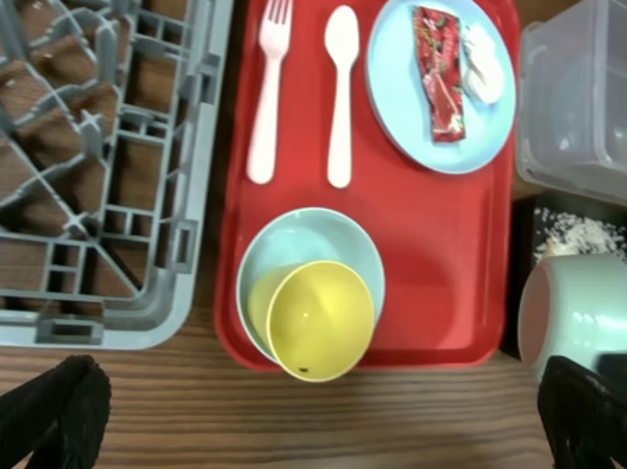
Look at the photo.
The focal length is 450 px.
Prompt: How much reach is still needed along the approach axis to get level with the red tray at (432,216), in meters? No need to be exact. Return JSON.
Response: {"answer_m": 0.33}

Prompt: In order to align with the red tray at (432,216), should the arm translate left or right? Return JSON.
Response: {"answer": "right"}

